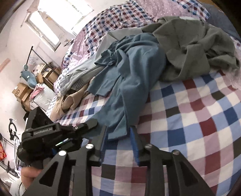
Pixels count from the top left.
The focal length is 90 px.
- measured depth of the tan garment seen at (x=71, y=102): 0.333 m
- camera-nearest of the point at (x=152, y=160) and the bedspread seen at (x=195, y=120): the point at (x=152, y=160)
- the point at (x=103, y=32) depth from viewpoint: 0.539 m
- camera range to the point at (x=106, y=173): 0.111 m
- camera range to the point at (x=94, y=39): 0.546 m
